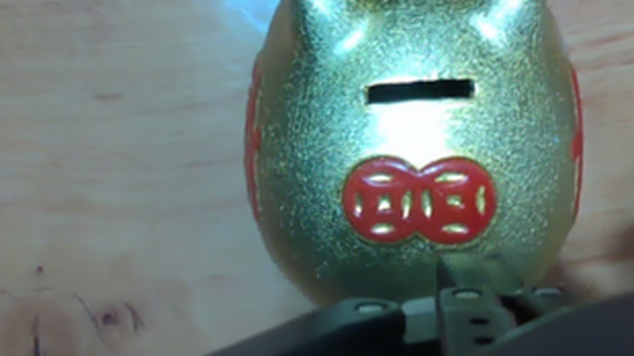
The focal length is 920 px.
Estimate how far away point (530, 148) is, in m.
0.32
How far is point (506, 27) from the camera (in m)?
0.32
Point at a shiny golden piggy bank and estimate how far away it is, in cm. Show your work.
Location: (414, 136)
Endpoints: (247, 114), (578, 98)
Span in pixels = sqrt((578 - 247)^2 + (114 - 98)^2) = 331 px
Physical span: about 12.1 cm
Depth = focal length * physical span / span in pixels = 920 * 12.1 / 331 = 33.6 cm
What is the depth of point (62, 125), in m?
0.43
